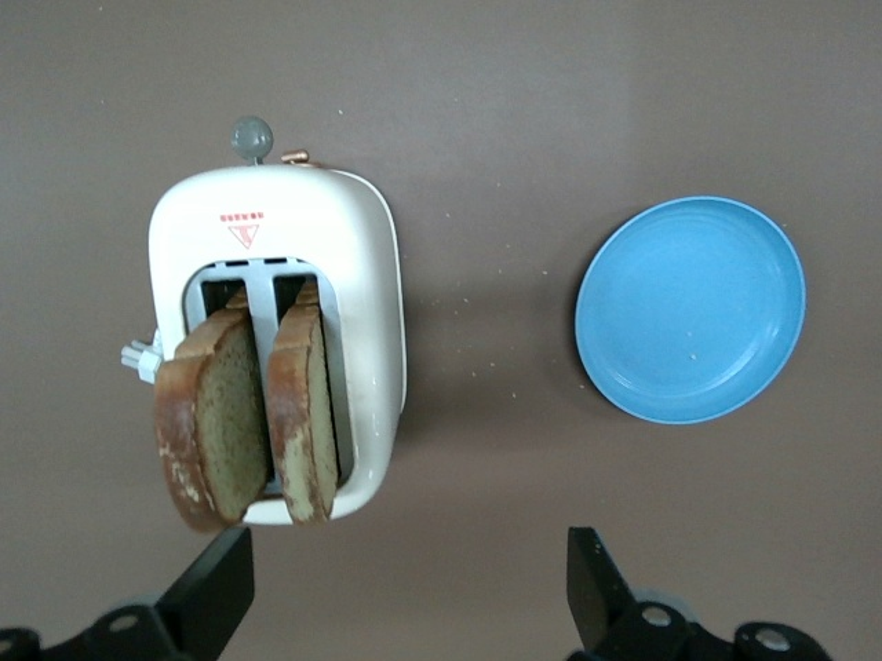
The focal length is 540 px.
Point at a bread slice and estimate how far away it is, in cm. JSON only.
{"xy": [298, 400], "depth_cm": 24.5}
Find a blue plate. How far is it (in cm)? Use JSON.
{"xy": [691, 306], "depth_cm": 46.8}
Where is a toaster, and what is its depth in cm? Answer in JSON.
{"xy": [262, 227], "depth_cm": 29.5}
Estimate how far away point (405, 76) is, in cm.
42.8
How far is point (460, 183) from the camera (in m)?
0.45
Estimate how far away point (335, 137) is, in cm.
43.8
